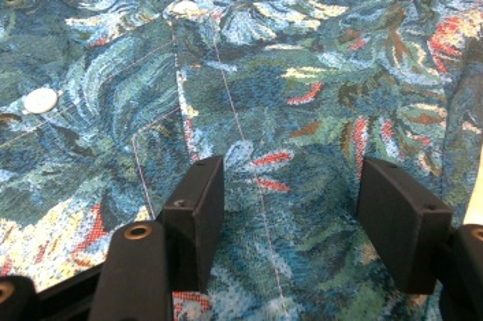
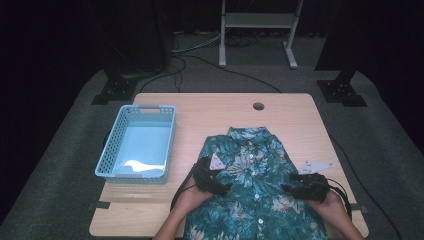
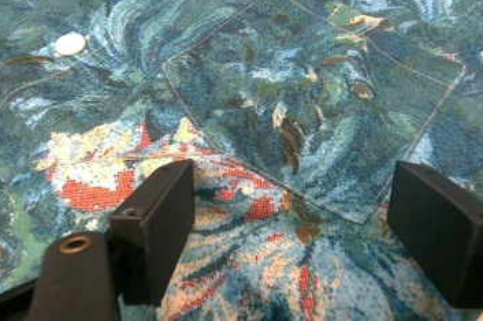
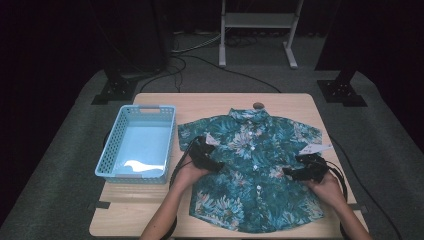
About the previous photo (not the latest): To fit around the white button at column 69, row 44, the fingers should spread 0.6 inches.
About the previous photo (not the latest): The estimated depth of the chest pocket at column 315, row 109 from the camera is 4.7 inches.
